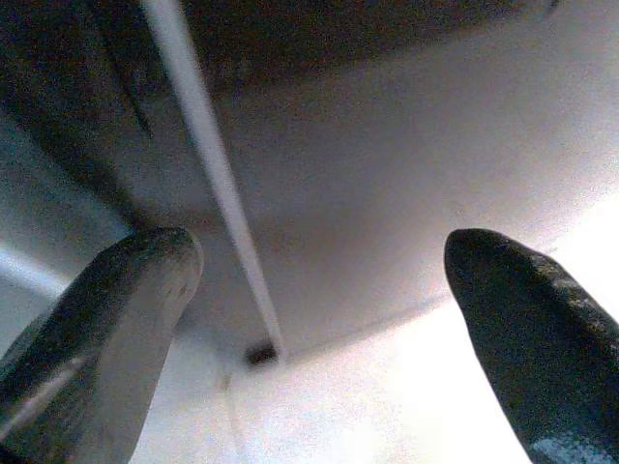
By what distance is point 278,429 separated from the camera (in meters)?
0.685

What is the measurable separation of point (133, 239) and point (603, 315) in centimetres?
8.5

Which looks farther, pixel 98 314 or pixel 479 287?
pixel 479 287

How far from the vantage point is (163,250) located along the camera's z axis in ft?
0.254

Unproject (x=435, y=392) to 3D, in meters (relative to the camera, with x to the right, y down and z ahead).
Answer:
(0.226, 0.297, 0.699)

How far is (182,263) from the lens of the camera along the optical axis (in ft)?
0.274

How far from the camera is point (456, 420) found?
677 mm

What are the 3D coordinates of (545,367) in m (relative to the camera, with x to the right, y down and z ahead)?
(0.040, 0.024, 0.066)

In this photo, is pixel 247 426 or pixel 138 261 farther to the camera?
pixel 247 426

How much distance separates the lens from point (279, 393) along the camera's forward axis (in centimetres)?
71.0

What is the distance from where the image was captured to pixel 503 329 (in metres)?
0.076

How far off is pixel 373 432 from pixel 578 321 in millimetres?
706

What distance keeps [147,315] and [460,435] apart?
2.436 ft

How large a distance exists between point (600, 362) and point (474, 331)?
0.103 feet

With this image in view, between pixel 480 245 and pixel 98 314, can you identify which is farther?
pixel 480 245

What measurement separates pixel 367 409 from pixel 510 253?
0.692 metres

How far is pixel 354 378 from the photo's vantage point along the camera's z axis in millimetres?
717

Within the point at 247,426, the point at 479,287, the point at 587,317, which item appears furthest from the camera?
the point at 247,426

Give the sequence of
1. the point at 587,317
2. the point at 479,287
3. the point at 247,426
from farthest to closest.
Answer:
the point at 247,426 → the point at 479,287 → the point at 587,317

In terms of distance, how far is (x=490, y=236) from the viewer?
9.0 centimetres

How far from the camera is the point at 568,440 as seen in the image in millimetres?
62

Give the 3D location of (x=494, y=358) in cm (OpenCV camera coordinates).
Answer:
(3.8, 2.7, 7.9)

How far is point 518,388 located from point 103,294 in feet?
0.247
